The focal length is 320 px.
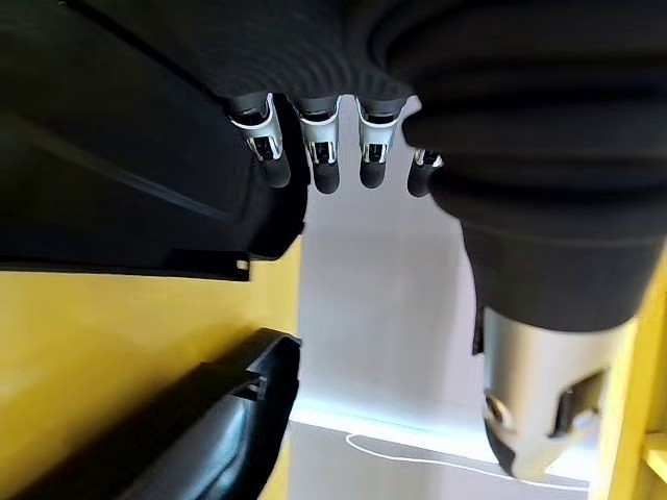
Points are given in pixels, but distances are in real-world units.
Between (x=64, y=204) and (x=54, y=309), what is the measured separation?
0.04 meters

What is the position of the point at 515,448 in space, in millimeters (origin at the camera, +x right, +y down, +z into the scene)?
(42, 43, 79)

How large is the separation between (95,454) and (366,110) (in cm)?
19.5

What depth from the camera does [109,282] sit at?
0.15 metres

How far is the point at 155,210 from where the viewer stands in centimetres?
17.7

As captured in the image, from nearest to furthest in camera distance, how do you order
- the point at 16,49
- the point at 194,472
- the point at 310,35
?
1. the point at 310,35
2. the point at 16,49
3. the point at 194,472

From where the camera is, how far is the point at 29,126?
0.416ft

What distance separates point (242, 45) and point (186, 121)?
0.461ft

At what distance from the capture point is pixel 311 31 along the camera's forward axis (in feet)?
0.20

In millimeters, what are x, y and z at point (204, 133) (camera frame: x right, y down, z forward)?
(-83, -82, 200)

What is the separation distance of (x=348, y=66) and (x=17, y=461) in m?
0.18

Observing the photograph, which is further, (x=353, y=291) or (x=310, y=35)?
(x=353, y=291)

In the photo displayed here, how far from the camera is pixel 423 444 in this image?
756mm

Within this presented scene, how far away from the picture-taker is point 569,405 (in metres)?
0.07

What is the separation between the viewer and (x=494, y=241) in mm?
64

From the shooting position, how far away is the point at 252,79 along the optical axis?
8.1 centimetres

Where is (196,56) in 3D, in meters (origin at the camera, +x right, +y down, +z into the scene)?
(-0.033, -0.049, 0.075)

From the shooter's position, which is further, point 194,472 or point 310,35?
point 194,472

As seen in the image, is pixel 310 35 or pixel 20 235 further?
pixel 20 235

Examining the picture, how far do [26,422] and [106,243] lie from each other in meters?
0.08

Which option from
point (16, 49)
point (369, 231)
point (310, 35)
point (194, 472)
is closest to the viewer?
point (310, 35)

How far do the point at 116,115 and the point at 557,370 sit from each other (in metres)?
0.20

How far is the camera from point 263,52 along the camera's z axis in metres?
0.07
